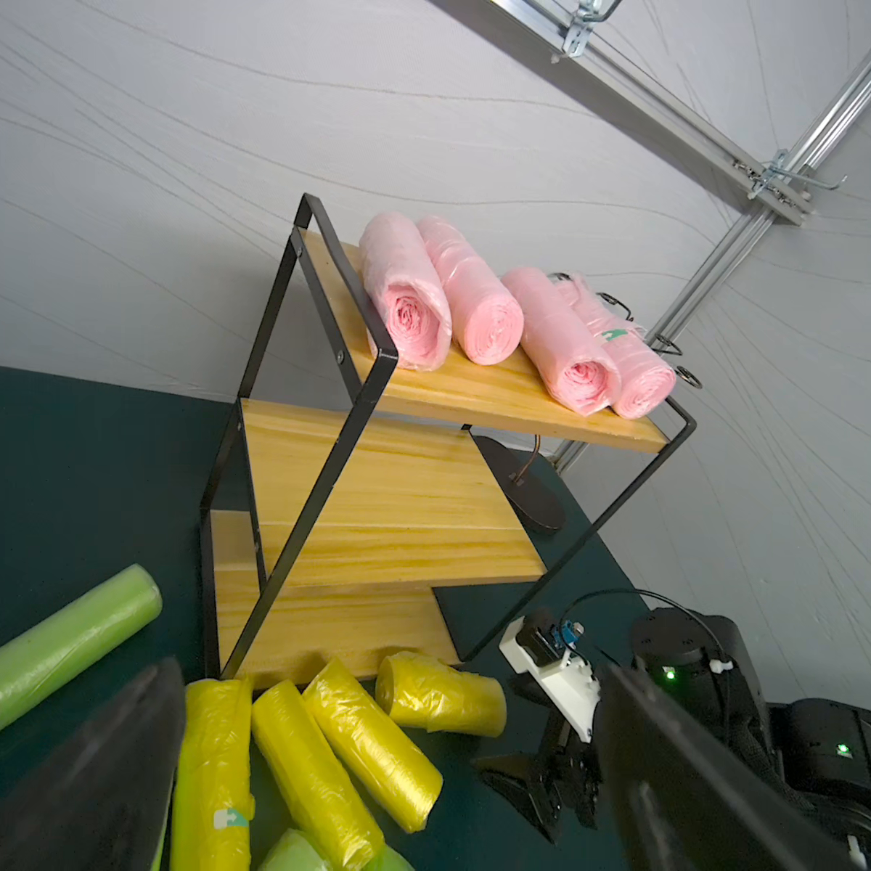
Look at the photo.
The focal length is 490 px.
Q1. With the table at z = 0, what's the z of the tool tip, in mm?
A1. 385

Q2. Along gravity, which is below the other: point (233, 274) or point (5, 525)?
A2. point (5, 525)

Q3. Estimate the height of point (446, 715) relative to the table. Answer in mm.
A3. 37

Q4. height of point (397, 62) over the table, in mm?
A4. 460

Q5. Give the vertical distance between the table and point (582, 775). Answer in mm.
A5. 155

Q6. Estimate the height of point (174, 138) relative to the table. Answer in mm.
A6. 303

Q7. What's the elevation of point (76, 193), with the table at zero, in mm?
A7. 216

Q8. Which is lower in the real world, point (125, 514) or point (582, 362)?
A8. point (125, 514)

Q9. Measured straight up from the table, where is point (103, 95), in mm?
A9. 317

